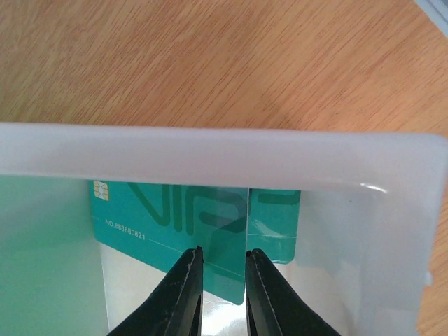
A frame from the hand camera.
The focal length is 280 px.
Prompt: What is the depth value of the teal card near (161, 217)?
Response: 11.6 cm

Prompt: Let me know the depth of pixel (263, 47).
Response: 11.5 cm

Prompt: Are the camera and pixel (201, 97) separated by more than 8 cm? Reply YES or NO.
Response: YES

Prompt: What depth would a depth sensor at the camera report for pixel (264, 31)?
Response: 11.3 cm

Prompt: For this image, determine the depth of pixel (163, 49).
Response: 12.0 cm

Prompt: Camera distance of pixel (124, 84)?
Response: 12.5 cm

